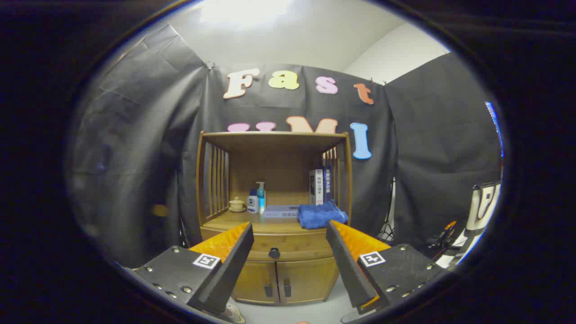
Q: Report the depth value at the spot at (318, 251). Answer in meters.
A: 0.447
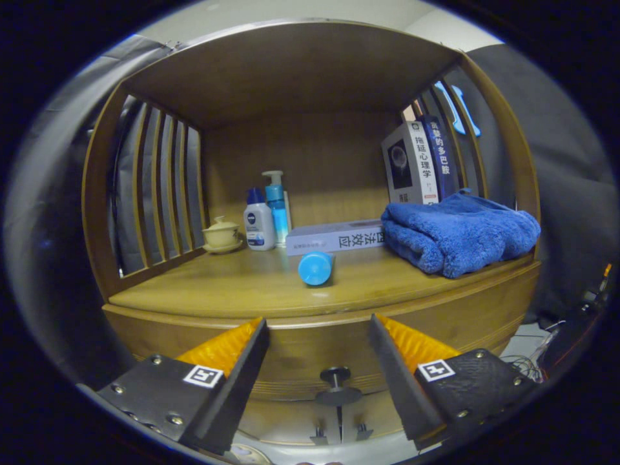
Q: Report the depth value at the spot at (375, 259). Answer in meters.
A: 0.255
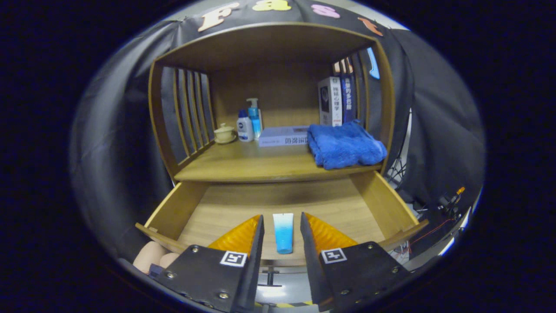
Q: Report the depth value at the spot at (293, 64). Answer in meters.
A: 0.444
